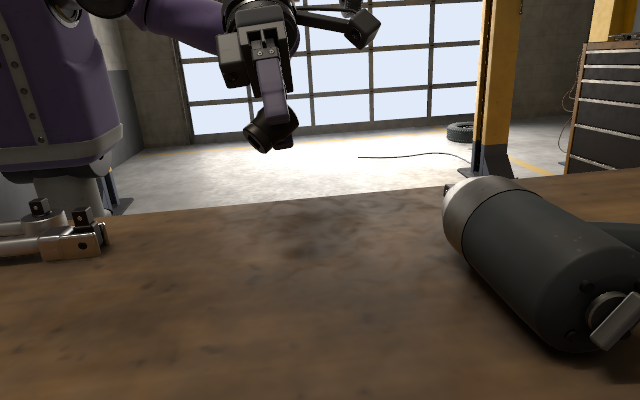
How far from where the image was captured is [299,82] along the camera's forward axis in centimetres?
567.4

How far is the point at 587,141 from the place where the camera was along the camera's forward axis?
240.7 centimetres

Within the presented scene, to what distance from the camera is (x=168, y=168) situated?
14.636 feet

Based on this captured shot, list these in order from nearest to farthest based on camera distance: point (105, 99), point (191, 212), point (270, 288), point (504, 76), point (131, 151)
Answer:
1. point (270, 288)
2. point (191, 212)
3. point (105, 99)
4. point (504, 76)
5. point (131, 151)

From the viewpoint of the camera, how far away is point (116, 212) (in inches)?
122.28

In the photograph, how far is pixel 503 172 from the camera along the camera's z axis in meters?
3.23

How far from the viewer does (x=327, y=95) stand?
5738 mm

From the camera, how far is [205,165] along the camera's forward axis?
4.49 meters

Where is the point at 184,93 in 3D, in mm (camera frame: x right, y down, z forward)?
(-1920, -1509, 5506)

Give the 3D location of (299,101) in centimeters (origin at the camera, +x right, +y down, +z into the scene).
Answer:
(-30.4, -146.1, 576.4)

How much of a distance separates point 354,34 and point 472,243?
225 millimetres

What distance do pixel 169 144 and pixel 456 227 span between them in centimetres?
596.3

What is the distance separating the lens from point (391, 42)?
562.2 centimetres

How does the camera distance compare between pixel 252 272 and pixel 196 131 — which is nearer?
pixel 252 272

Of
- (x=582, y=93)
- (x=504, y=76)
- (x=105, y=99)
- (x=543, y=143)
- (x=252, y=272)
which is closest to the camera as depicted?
(x=252, y=272)

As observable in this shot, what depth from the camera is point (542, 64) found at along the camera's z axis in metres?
5.89

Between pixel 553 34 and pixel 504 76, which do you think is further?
pixel 553 34

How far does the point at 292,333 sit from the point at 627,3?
4.08 meters

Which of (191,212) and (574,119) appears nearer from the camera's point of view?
(191,212)

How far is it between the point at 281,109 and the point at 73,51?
482 millimetres

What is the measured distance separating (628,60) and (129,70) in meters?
5.46

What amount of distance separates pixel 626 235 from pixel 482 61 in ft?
11.21

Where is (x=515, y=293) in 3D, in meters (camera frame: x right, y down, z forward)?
(0.110, 0.053, 0.219)
